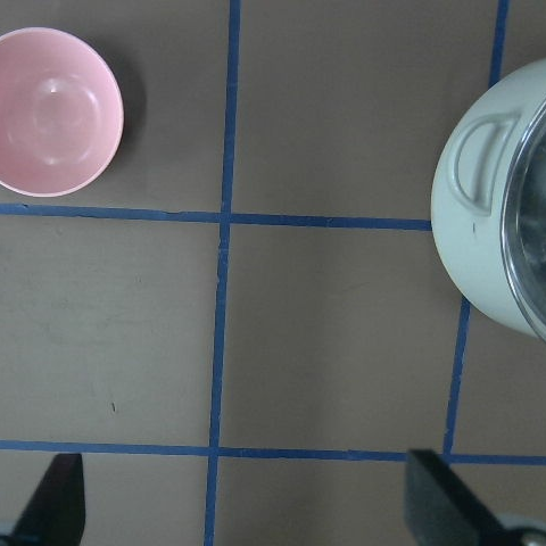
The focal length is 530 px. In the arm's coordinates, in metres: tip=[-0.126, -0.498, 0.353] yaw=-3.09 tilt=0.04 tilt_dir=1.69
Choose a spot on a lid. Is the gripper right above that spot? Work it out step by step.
Lid: pixel (536, 289)
Where the gripper would land: (211, 280)
Gap right in the image ≈ 0.238 m
Gap up in the image ≈ 0.011 m
Image right, in the arm's axes = (cos(yaw), sin(yaw)) = (cos(-3.09), sin(-3.09)) = (-0.999, -0.052)
Image up, in the arm's axes = (-sin(yaw), cos(yaw)) = (0.052, -0.999)
Move = gap right * image right + gap up * image up = 0.238 * (-0.999, -0.052) + 0.011 * (0.052, -0.999) = (-0.237, -0.023) m
Target = tip + move = (-0.126, -0.498) + (-0.237, -0.023) = (-0.363, -0.521) m
Distance to move = sqrt((-0.237)^2 + (-0.023)^2) = 0.238 m
Lined up (within 0.02 m)? 0.238 >= 0.02, so no
